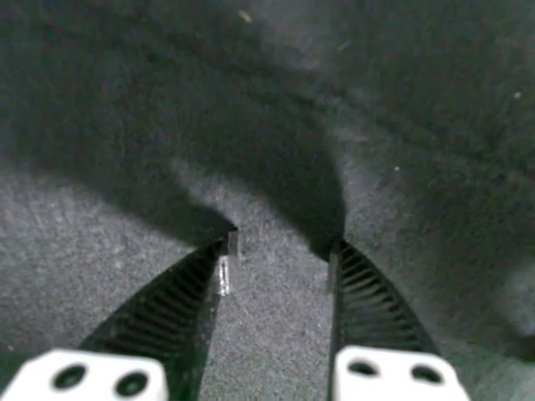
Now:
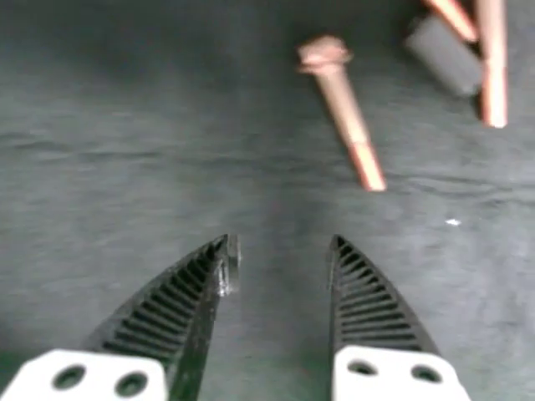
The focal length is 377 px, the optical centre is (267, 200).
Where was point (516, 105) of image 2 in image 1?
out of view
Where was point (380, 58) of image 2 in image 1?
out of view
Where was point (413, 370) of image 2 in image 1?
on the gripper
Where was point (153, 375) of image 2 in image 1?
on the gripper
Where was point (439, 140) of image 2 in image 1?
out of view
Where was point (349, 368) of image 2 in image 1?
on the gripper
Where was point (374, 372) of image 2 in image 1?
on the gripper
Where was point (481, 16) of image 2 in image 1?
out of view
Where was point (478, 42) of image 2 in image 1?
out of view
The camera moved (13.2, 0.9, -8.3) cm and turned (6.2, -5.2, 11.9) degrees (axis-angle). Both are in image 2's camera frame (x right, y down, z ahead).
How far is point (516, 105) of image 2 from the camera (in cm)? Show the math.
Same point in image 1: out of view, so can't triangulate
Estimated depth ≈ 17.6 cm
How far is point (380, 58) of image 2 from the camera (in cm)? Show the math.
Same point in image 1: out of view, so can't triangulate
Estimated depth ≈ 16.8 cm
